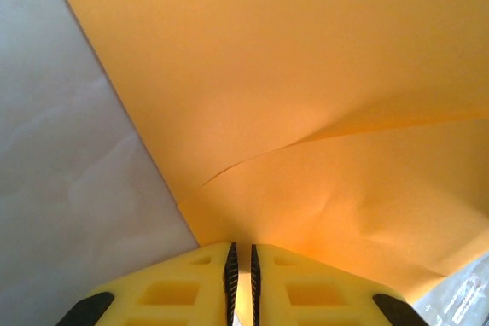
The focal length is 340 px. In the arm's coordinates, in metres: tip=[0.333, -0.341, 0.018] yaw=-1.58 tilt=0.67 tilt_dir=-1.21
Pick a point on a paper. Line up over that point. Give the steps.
Paper: at (314, 57)
Going straight down, the gripper lands at: (242, 258)
Offset right in the image: about 0.018 m
Offset up in the image: about 0.055 m
Image right, in the arm's axes = (cos(yaw), sin(yaw)) = (cos(-1.58), sin(-1.58)) = (-0.009, -1.000)
Image up, in the arm's axes = (-sin(yaw), cos(yaw)) = (1.000, -0.009)
Move = offset right * image right + offset up * image up = 0.018 * (-0.009, -1.000) + 0.055 * (1.000, -0.009) = (0.055, -0.018) m
New position = tip + move = (0.333, -0.341) + (0.055, -0.018) = (0.388, -0.359) m
Distance to move = sqrt(0.055^2 + (-0.018)^2) = 0.058 m
Lined up before the move (within 0.02 m)? 0.058 >= 0.02, so no
